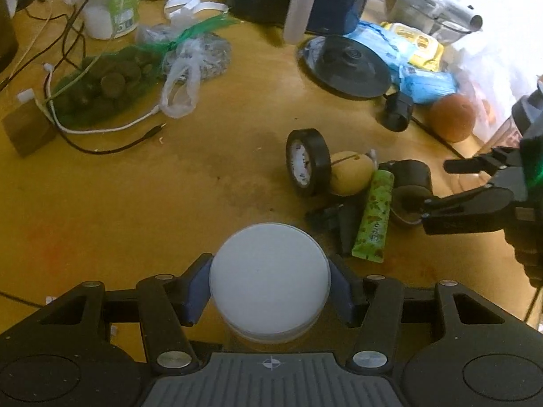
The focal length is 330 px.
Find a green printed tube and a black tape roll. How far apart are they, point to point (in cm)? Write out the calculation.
Green printed tube: at (376, 219), depth ≈ 34.0 cm
Black tape roll: at (307, 161), depth ≈ 33.3 cm
Difference in the image plane ≈ 9.7 cm
Depth difference = 34.0 − 33.3 = 0.7 cm
Total distance = √(difference in the image plane² + depth difference²) = √(9.7² + 0.7²) = 9.7 cm
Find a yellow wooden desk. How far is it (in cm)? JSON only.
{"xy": [118, 201], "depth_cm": 33.0}
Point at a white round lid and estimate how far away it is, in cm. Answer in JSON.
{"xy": [269, 272], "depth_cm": 12.4}
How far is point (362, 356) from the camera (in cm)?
6.1
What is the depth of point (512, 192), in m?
0.230
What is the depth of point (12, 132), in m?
0.289
